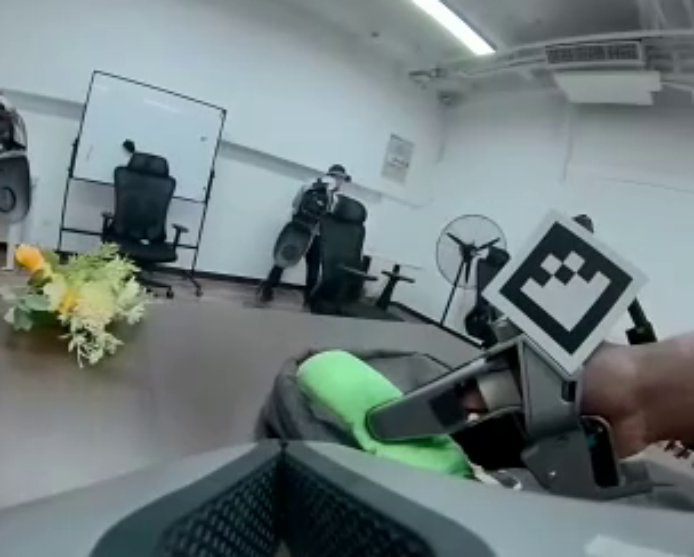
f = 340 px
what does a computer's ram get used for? short-term working memory
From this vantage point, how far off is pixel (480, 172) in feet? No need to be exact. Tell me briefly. 13 feet.
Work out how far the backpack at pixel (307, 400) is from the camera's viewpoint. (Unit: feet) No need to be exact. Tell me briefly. Its depth is about 1 foot.
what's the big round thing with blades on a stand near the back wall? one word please fan
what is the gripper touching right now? a bright green, soft-looking item
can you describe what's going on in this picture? it's a room with white walls, a whiteboard, black office chairs and a person standing at the back. up front, someone's hand is working a gripper with a black and white square marker on it, next to a bright green item and a dark bag-like thing. there's also a bunch of yellow and orange flowers on the left of the table.
